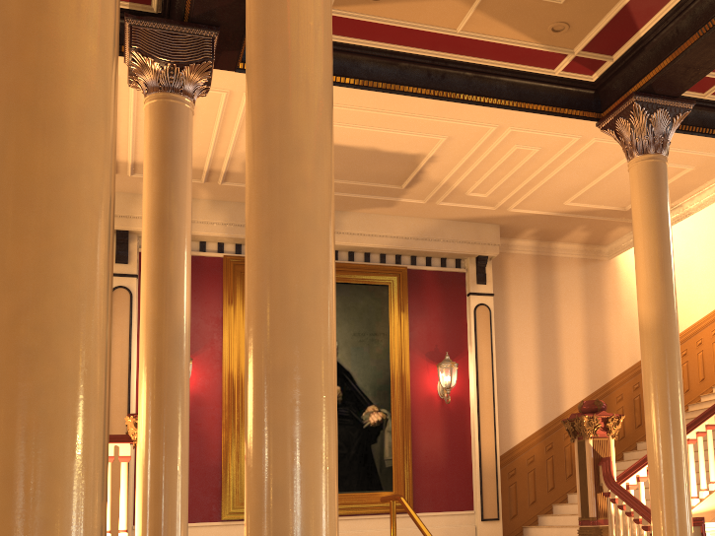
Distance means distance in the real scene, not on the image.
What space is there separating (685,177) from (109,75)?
31.5 feet

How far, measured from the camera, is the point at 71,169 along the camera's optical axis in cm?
236

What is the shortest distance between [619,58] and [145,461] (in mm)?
5296

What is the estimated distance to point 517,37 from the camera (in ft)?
24.8

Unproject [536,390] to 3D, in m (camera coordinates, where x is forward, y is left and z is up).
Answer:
(12.57, -2.72, -1.82)

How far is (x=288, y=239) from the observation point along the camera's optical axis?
3.32 metres

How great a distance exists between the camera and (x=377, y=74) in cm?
781

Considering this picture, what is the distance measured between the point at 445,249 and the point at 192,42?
6.02m

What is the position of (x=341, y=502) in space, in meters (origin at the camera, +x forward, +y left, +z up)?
(11.07, 0.17, -3.08)

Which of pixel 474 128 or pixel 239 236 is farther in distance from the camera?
pixel 239 236

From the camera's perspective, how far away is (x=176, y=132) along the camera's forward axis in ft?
22.1

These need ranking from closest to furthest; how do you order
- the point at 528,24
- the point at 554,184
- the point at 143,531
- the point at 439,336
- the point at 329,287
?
the point at 329,287
the point at 143,531
the point at 528,24
the point at 554,184
the point at 439,336

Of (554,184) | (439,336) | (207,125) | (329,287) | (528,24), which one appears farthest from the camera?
(439,336)

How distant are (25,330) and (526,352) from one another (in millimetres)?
11089

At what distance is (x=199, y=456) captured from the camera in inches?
428

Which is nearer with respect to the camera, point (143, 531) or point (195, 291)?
point (143, 531)

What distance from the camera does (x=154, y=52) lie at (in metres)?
6.72

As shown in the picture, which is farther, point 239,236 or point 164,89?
point 239,236

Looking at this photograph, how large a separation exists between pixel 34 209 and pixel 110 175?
291mm

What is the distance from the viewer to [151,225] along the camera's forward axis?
653cm

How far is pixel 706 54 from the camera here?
7.20m

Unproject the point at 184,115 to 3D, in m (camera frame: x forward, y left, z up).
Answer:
(6.82, 1.29, 1.11)

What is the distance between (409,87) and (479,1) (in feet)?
3.57
